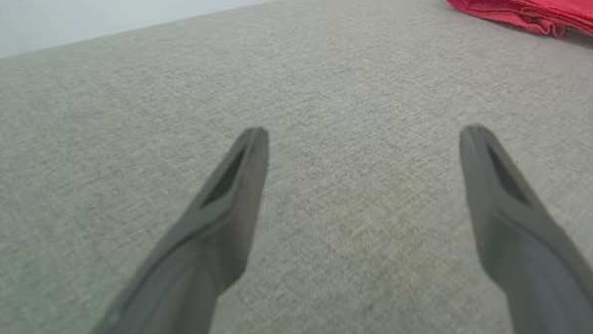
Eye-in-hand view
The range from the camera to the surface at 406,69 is 24 cm.
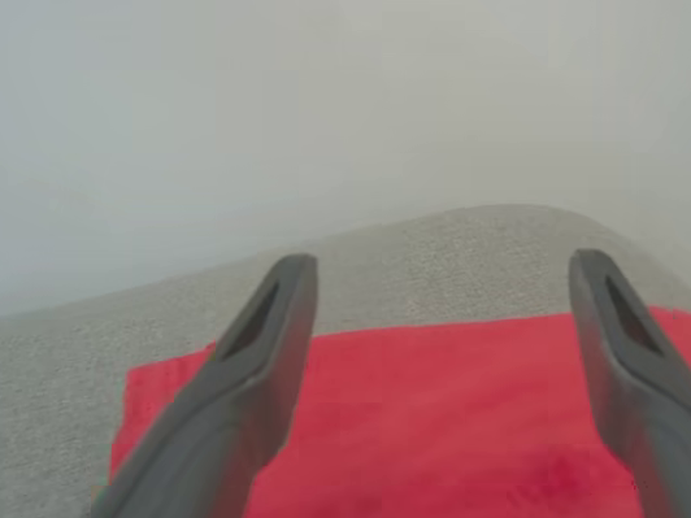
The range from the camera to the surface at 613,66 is 44 cm.
